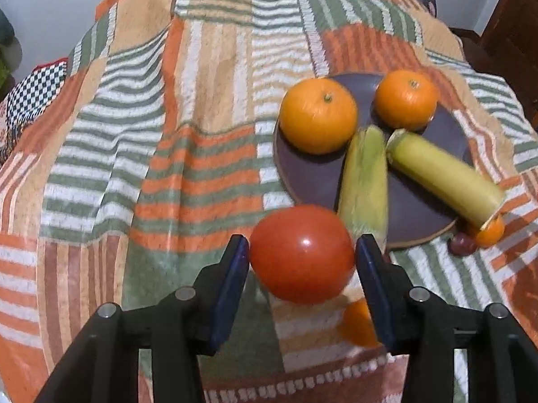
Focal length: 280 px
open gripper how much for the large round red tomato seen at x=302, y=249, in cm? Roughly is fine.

It measures about 4 centimeters.

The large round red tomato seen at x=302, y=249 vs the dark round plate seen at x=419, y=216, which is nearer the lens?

That would be the large round red tomato.

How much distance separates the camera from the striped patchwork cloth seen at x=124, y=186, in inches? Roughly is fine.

That's 8 inches.

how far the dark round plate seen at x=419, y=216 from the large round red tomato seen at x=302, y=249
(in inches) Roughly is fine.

That's roughly 6 inches.

